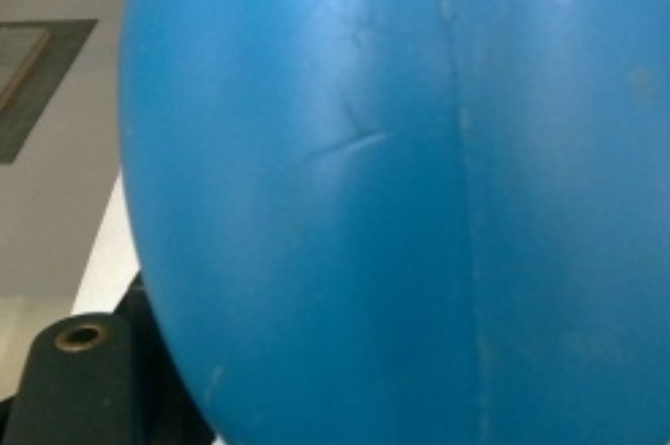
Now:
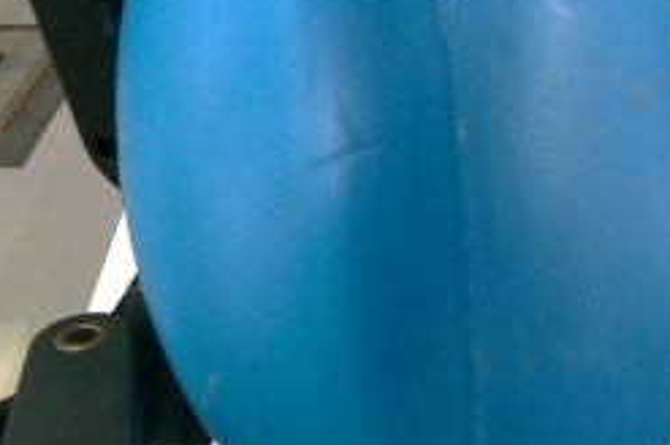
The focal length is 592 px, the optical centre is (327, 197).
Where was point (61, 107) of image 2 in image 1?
[49, 103]
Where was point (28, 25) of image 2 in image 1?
[14, 23]
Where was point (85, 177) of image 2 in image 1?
[76, 171]
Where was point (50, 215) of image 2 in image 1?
[41, 210]
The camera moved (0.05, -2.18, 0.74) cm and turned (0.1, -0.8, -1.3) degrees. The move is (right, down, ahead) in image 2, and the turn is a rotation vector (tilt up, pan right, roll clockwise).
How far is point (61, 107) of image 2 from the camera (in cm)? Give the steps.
In image 1: (49, 103)
Lens distortion: small
Corrected for the turn = (49, 103) rotated by (-0.1, 0.8, 1.3) degrees = (61, 99)
Disparity in y = 99 - 107 = -8 px, too small to triangulate
Depth by eye ≈ 151.1 cm
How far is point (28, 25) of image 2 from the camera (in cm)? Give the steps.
In image 1: (14, 23)
Lens distortion: small
Corrected for the turn = (14, 23) rotated by (-0.1, 0.8, 1.3) degrees = (29, 18)
Disparity in y = 18 - 25 = -7 px, too small to triangulate
Depth by eye ≈ 177.5 cm
